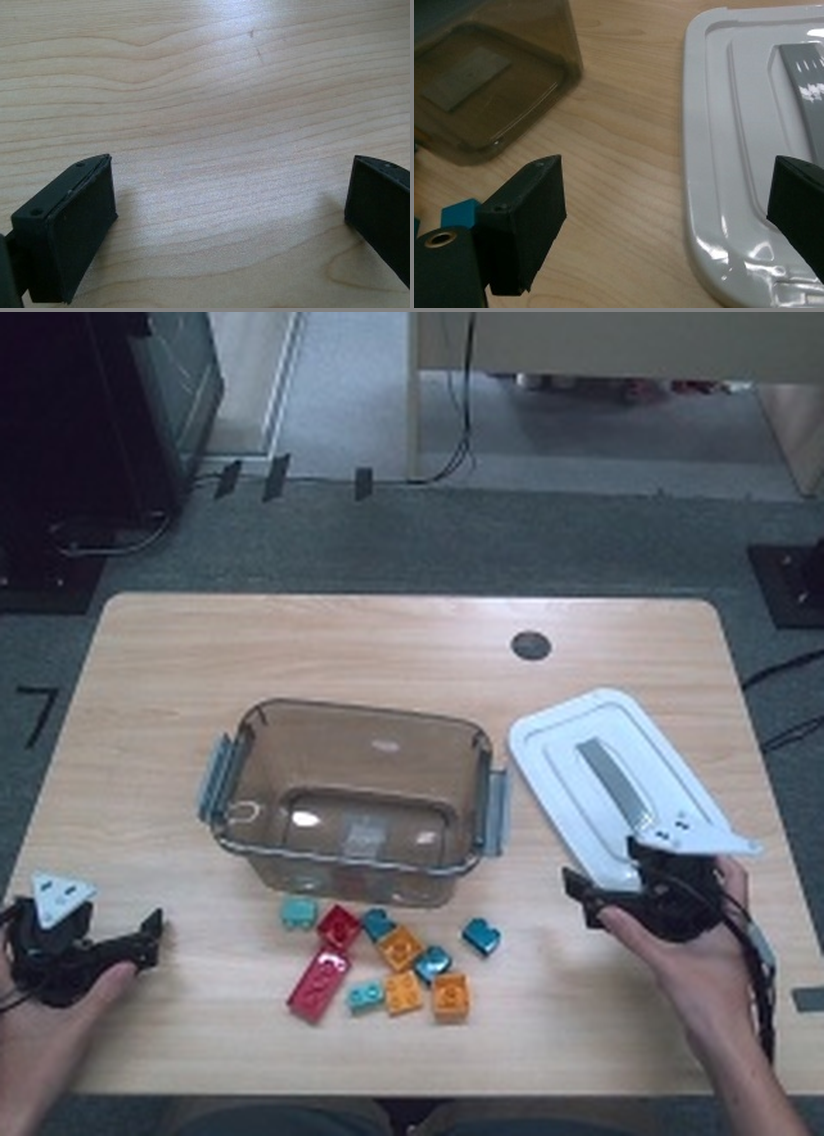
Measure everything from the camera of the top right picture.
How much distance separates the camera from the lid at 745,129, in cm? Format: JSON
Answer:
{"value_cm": 17.3}
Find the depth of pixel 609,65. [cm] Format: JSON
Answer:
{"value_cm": 24.2}
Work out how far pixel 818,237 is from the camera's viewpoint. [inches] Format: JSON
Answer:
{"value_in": 2.6}
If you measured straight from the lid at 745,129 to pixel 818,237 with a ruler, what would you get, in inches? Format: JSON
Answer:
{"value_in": 4.6}
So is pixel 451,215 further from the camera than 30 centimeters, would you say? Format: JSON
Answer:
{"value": false}
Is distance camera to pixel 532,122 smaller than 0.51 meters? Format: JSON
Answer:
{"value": true}
